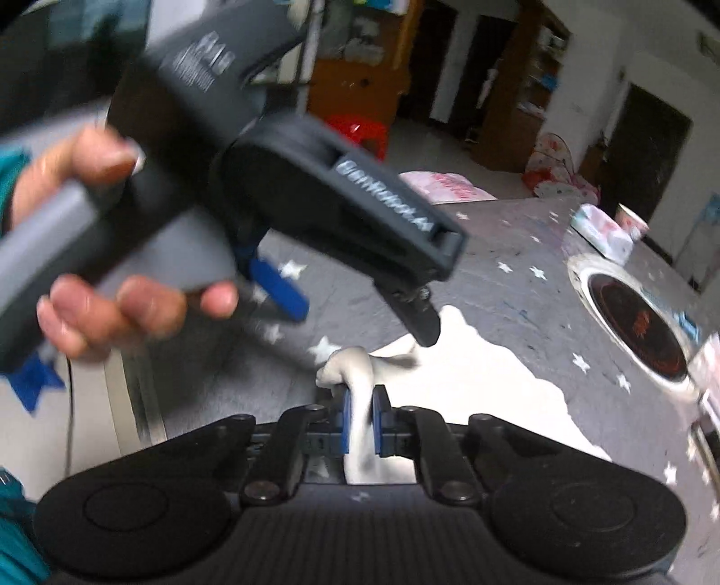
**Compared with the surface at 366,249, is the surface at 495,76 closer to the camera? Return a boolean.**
False

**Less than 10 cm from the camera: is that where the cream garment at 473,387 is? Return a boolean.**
False

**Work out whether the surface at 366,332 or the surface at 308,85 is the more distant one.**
The surface at 308,85

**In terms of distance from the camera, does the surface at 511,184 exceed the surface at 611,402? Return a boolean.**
True

